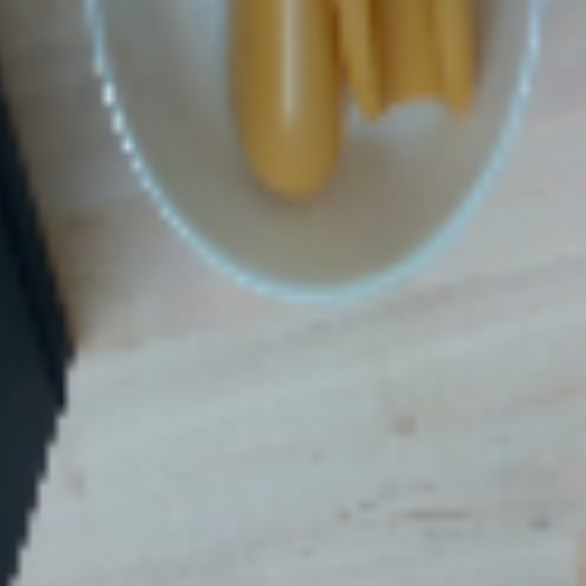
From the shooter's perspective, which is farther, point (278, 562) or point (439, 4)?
point (278, 562)

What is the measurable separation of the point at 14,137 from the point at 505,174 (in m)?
0.142

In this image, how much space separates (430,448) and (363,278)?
9.5 centimetres

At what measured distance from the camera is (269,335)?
361 mm

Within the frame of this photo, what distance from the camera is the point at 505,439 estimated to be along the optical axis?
0.371 meters

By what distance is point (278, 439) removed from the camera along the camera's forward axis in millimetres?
373

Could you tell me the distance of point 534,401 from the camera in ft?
1.202

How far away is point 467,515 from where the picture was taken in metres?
0.381

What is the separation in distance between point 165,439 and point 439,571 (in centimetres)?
9.8

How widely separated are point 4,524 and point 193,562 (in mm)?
108

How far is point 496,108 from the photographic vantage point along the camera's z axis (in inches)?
11.46

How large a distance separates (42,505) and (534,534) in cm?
16.2

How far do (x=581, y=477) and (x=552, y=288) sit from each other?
53 millimetres

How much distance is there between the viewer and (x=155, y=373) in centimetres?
36.6

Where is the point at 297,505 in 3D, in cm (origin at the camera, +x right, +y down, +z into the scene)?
(0.1, 5.2, 38.0)

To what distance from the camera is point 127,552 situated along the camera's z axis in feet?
1.272

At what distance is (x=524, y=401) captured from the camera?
0.367 meters

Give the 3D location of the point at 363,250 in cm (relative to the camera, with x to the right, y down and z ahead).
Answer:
(1.8, -0.8, 29.8)

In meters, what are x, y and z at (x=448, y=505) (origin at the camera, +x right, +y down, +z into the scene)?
(0.051, 0.052, 0.380)
